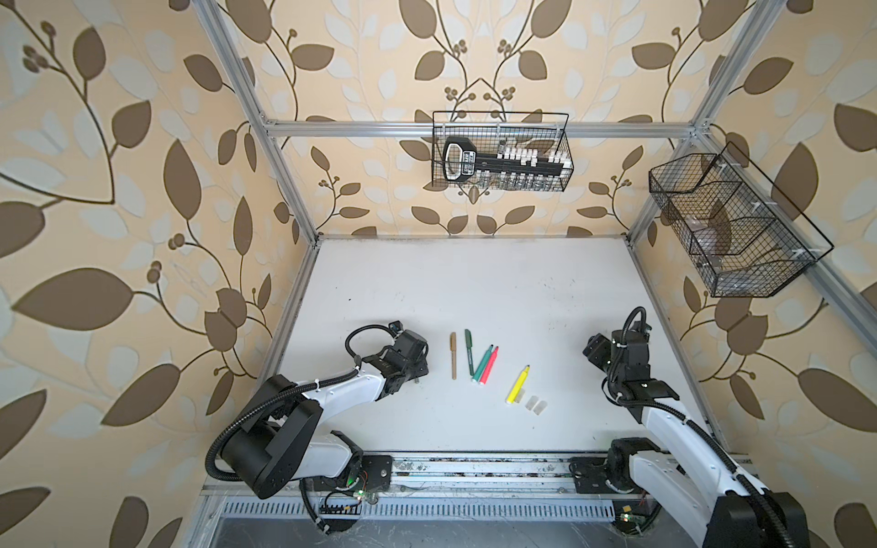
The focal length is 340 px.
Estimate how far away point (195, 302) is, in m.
0.718
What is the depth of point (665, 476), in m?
0.570
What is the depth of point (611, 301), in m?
1.055
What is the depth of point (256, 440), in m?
0.443
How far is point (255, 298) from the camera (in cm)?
93.5
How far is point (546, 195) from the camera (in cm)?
113.2
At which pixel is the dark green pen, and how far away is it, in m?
(468, 338), 0.966 m
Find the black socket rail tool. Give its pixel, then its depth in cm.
(462, 161), 85.2 cm
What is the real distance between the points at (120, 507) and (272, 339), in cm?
50.3
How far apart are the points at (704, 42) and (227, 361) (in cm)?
136.4
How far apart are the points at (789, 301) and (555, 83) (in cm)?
71.2
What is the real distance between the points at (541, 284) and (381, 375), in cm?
65.4
